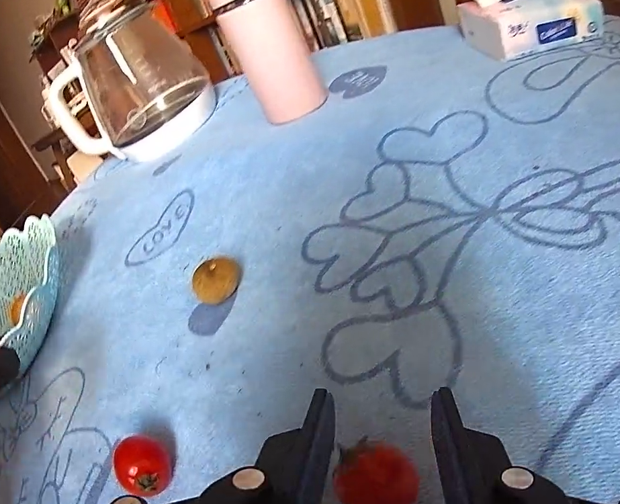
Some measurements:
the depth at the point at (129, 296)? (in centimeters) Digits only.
28.0
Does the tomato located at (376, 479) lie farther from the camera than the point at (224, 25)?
nope
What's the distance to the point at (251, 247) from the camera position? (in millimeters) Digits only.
257
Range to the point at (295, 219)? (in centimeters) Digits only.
25.8
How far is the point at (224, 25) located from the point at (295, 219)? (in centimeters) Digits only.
20.8
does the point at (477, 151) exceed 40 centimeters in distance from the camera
nope
